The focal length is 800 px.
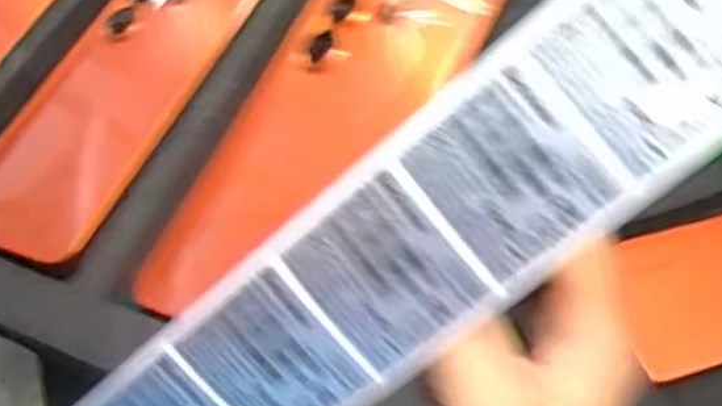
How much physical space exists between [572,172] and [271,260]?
73mm

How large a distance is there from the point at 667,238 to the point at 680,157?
29.4 cm

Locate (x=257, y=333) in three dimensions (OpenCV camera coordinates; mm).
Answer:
(-25, 32, 197)

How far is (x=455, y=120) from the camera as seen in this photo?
0.578 feet

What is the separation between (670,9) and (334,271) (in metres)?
0.09

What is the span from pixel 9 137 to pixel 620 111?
26.4 centimetres

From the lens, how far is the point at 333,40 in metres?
0.30

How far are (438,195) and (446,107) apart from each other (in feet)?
0.07

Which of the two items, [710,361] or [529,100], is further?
[710,361]

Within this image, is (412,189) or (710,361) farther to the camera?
(710,361)

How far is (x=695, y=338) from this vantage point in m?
0.41

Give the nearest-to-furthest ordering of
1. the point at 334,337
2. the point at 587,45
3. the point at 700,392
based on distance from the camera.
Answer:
the point at 587,45
the point at 334,337
the point at 700,392

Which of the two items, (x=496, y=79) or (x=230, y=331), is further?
(x=230, y=331)

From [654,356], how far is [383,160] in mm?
274

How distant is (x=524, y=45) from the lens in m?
0.17

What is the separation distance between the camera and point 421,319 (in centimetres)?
18.6

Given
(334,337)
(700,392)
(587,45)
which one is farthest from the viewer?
(700,392)

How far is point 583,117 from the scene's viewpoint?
169 mm

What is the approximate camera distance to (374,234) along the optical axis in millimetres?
183

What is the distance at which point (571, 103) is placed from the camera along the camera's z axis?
16.9 cm

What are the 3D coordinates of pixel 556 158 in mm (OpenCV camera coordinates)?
(42, -10, 171)

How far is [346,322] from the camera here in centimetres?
19.0

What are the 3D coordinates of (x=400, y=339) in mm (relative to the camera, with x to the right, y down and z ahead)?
(9, 32, 188)
